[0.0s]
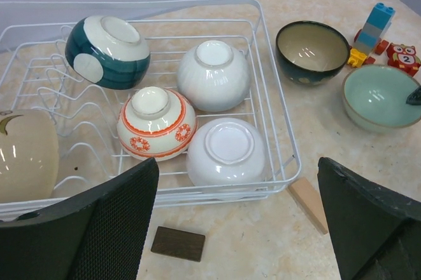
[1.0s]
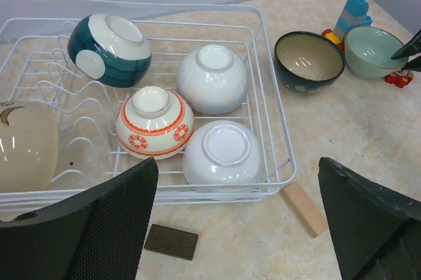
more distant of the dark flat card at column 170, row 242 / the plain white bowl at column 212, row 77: the plain white bowl
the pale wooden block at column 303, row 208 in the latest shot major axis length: 76 mm
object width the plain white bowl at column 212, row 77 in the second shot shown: 109 mm
